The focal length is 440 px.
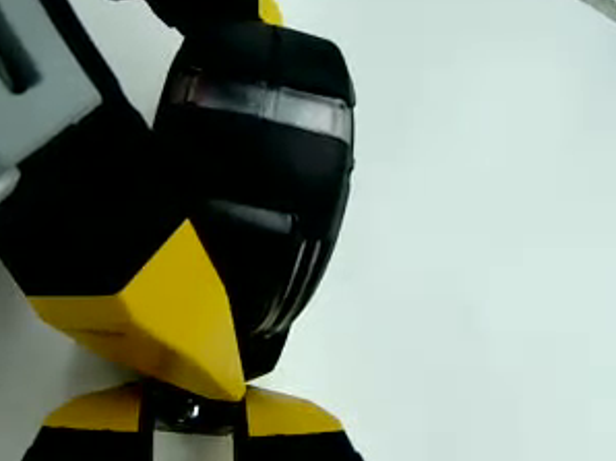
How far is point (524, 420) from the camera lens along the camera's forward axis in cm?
15.8

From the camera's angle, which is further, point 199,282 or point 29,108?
point 199,282

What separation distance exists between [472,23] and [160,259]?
34.5cm

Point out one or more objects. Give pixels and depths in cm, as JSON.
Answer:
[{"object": "tape measure", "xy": [259, 158], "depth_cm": 8.2}]

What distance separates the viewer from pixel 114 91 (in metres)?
0.057

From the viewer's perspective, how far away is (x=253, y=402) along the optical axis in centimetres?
9.9

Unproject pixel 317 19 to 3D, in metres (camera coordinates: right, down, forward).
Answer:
(0.011, -0.129, 0.250)

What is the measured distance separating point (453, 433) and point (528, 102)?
0.230m

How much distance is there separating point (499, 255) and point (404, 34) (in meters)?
0.162

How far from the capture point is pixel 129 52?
0.193 metres

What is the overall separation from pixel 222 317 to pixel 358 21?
9.52 inches

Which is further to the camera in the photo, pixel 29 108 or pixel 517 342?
pixel 517 342

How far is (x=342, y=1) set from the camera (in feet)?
0.890

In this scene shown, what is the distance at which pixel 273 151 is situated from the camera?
0.272 feet

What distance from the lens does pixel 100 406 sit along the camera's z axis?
8.7 cm

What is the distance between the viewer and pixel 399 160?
205mm

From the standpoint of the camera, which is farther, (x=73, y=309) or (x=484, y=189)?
(x=484, y=189)

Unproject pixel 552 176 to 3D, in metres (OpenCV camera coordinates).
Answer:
(0.155, -0.028, 0.242)
